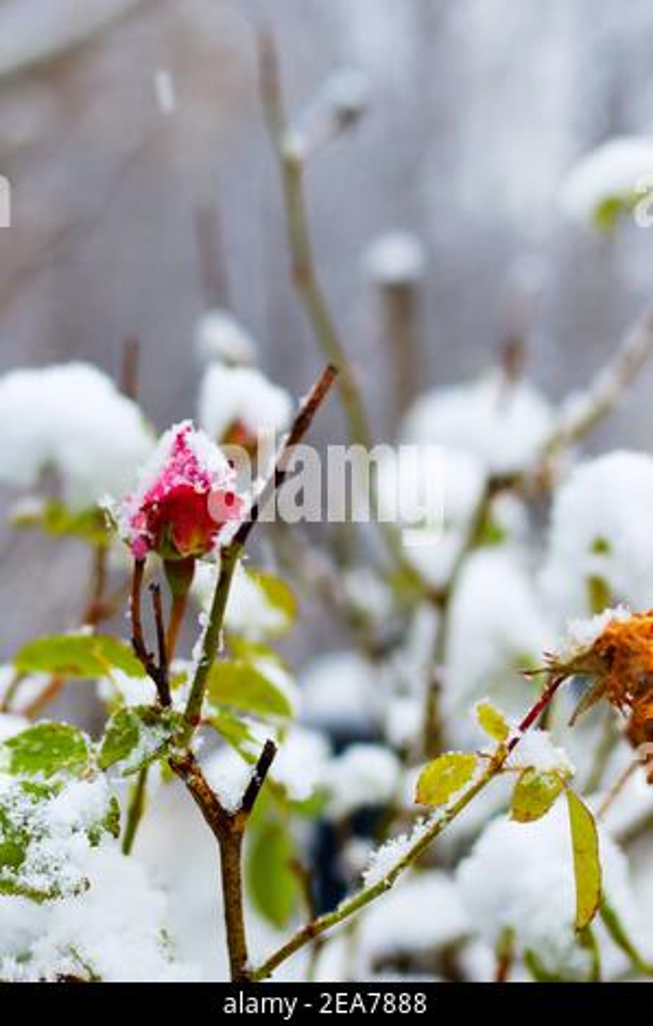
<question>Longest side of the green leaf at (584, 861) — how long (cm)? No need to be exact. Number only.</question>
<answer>3</answer>
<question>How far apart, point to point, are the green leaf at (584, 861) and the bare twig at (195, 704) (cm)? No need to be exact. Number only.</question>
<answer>9</answer>
